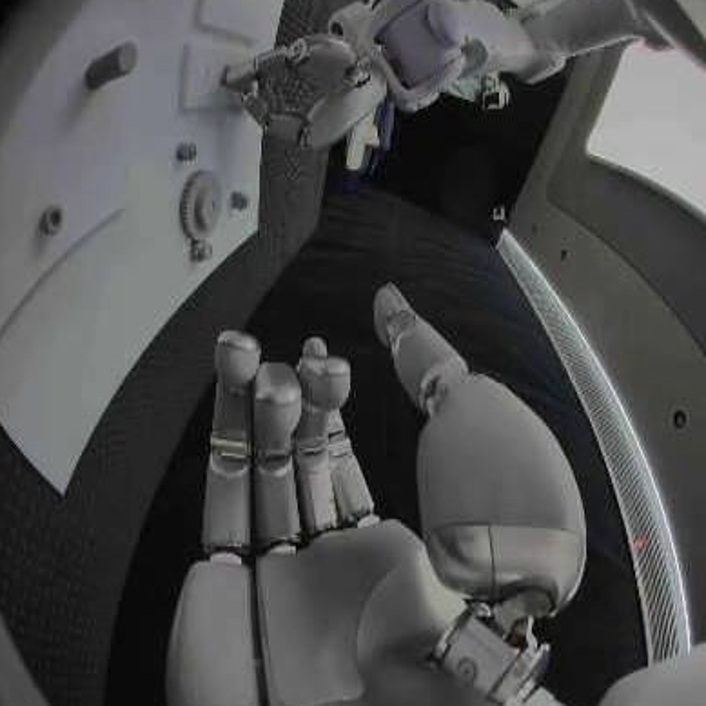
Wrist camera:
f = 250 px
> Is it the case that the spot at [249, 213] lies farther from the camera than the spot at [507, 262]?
No
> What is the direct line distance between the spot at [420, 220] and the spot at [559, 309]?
~1.56 m
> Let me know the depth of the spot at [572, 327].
~1.42 m
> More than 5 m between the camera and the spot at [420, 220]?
No
